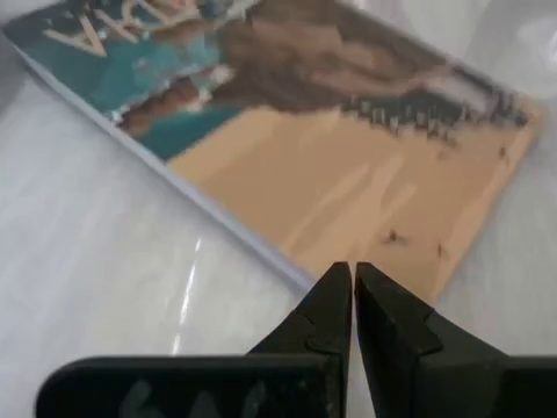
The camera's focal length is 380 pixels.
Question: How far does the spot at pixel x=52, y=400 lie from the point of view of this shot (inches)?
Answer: The depth is 1.5 inches.

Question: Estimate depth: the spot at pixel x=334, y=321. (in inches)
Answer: The spot at pixel x=334, y=321 sits about 2.7 inches away.

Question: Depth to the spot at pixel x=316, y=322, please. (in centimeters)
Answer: About 6.9 centimeters.

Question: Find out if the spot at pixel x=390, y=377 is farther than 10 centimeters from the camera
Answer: nope

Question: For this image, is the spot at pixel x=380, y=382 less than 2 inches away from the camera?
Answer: nope

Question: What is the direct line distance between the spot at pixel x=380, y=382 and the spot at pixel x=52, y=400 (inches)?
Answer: Straight line: 2.4 inches.

